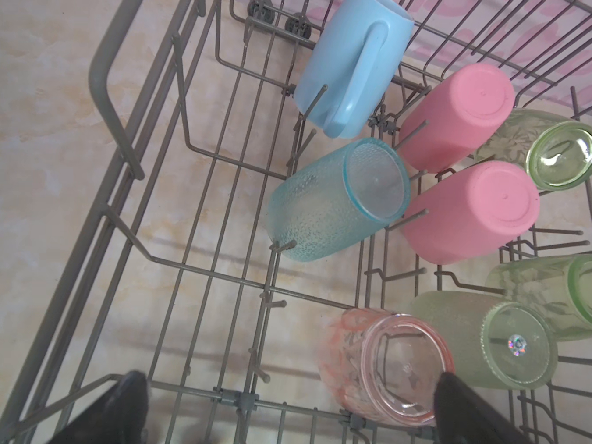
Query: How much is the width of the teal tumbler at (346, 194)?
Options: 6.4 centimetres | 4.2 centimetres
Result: 6.4 centimetres
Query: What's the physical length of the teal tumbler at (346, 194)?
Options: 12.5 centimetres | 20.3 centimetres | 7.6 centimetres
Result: 12.5 centimetres
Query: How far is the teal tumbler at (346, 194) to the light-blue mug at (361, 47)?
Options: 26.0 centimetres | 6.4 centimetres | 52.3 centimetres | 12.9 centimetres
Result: 12.9 centimetres
